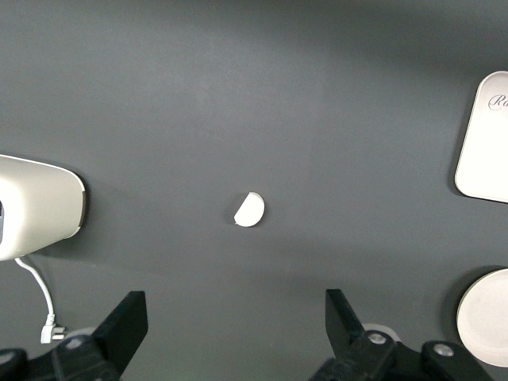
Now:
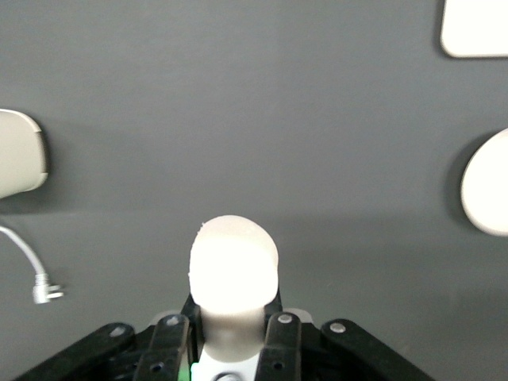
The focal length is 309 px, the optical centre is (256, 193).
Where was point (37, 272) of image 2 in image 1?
[49, 312]
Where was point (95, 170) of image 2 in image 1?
[124, 231]
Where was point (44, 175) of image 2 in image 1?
[80, 228]
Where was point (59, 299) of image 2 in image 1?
[61, 341]
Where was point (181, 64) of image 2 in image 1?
[220, 157]
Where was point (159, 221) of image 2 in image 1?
[171, 287]
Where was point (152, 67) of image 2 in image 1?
[195, 155]
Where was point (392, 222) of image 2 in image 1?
[387, 331]
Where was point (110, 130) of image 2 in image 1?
[146, 200]
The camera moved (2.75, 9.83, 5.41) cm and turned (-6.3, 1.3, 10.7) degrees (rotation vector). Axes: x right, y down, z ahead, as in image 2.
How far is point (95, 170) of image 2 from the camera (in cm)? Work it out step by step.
Same point in image 1: (124, 231)
Lens distortion: small
Without the rotation = (124, 231) rotated by (6.3, -1.3, -10.7) degrees = (123, 222)
Parallax in y = 222 − 170 = 52 px
Pixels from centre = 222 − 193 = 29 px
Depth = (focal length × move down − pixels from centre × move ahead) ÷ parallax = (309 × 9.83 − 29 × 5.41) ÷ 52 = (3037.47 − 156.89) ÷ 52 = 2880.58 ÷ 52 = 55.4 cm
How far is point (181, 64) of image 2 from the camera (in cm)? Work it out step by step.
Same point in image 1: (220, 157)
Lens distortion: small
Without the rotation = (220, 157) rotated by (6.3, -1.3, -10.7) degrees = (203, 130)
Parallax in y = 130 − 64 = 66 px
Pixels from centre = 130 − 193 = -63 px
Depth = (focal length × move down − pixels from centre × move ahead) ÷ parallax = (309 × 9.83 − (-63) × 5.41) ÷ 66 = (3037.47 − (-340.83)) ÷ 66 = 3378.3 ÷ 66 = 51.2 cm
